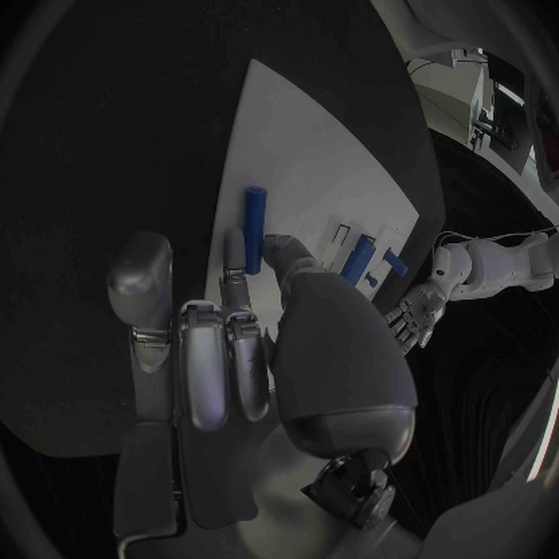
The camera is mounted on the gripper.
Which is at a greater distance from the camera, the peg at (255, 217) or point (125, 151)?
It would be the peg at (255, 217).
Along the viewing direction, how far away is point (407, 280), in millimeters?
Depth: 547 mm.
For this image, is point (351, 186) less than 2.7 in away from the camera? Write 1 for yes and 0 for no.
0
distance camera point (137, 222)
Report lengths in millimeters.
I'd say 90 mm.
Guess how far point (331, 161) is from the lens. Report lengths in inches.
Around 5.5 in.
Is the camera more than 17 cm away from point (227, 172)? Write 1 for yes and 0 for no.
0
